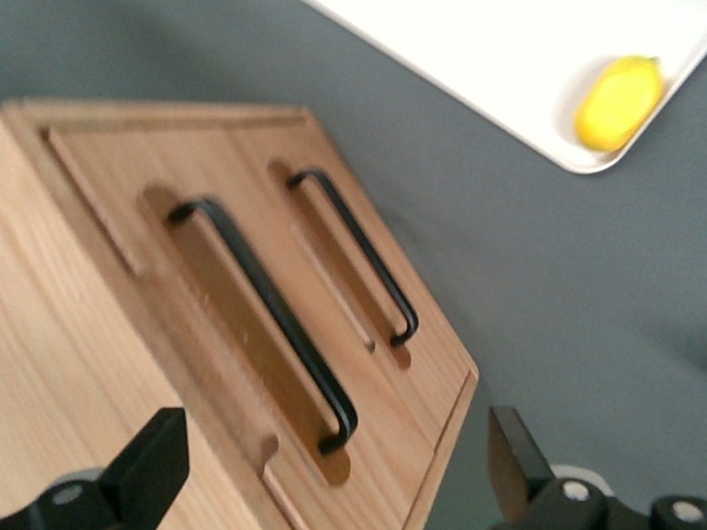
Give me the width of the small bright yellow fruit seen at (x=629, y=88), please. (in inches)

Probably around 1.9 in.

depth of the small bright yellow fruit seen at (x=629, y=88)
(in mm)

It's 397 mm away.

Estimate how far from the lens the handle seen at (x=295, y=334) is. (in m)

The depth is 0.288 m.

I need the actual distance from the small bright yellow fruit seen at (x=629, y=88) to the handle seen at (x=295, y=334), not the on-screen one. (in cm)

Best guess: 31.8 cm.

